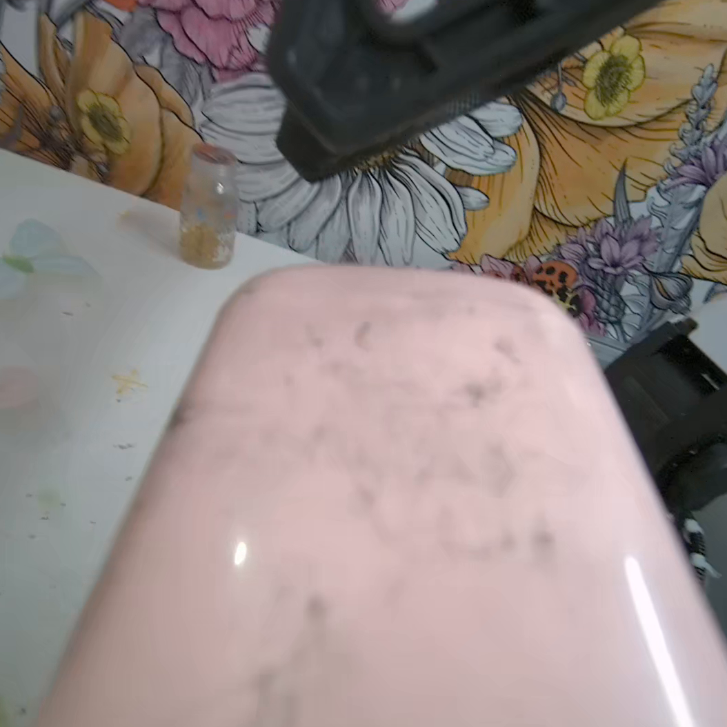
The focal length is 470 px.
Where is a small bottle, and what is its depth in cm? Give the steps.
Position in the image: (209, 206)
Edges: (180, 203), (237, 209)
Size in pixels = sqrt((237 - 180)^2 + (209 - 203)^2) = 57 px
Real size: about 4.9 cm
Depth = focal length * real size / size in pixels = 470 * 4.9 / 57 = 40.4 cm
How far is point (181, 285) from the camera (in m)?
0.428
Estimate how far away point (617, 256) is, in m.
0.560
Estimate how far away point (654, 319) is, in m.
0.602
